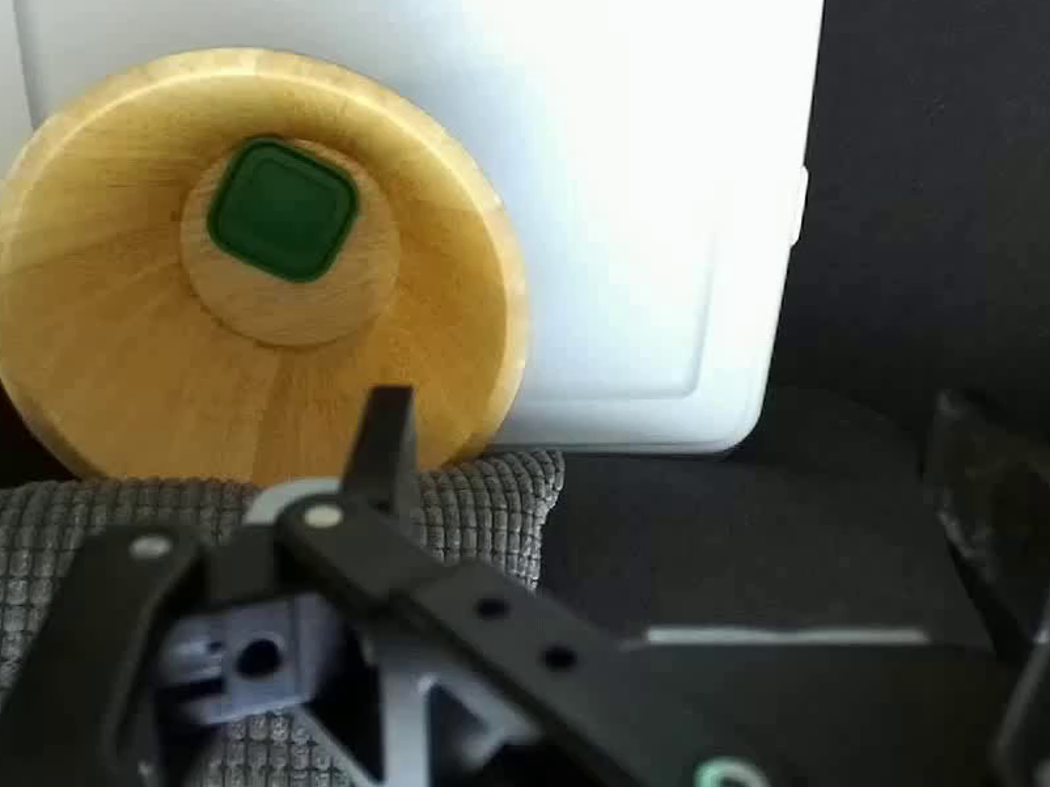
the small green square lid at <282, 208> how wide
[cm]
9.0
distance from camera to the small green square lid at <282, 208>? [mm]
666
